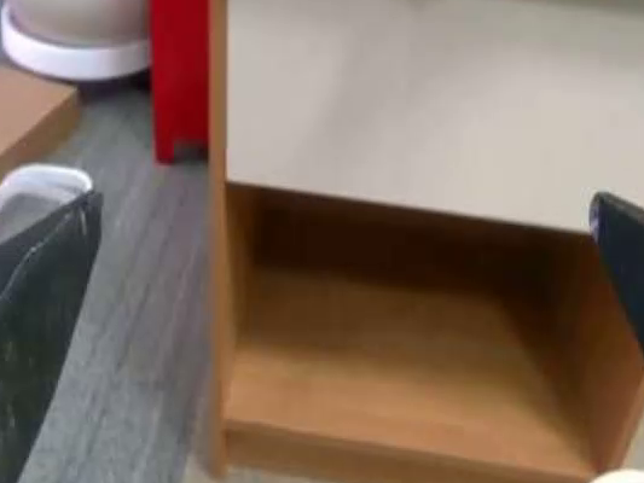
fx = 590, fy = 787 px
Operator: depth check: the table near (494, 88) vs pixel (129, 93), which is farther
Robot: The more distant is pixel (129, 93).
